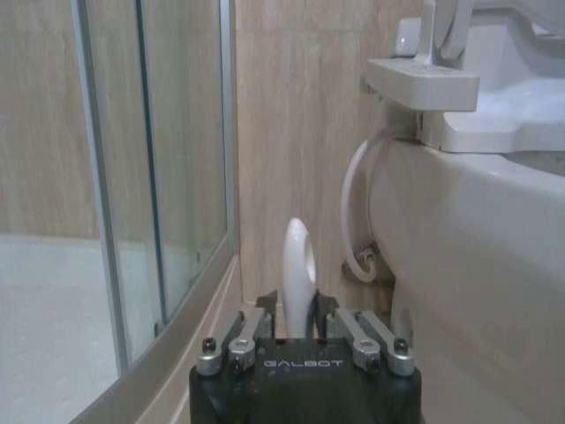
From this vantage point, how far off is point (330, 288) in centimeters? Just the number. 80.3
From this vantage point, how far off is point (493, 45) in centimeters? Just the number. 38.4
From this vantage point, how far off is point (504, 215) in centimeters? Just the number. 28.3
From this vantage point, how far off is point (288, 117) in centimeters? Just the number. 73.7
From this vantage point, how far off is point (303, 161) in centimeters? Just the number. 75.8
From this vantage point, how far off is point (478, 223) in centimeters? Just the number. 31.0
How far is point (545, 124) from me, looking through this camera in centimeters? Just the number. 34.9
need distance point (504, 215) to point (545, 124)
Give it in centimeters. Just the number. 15.0
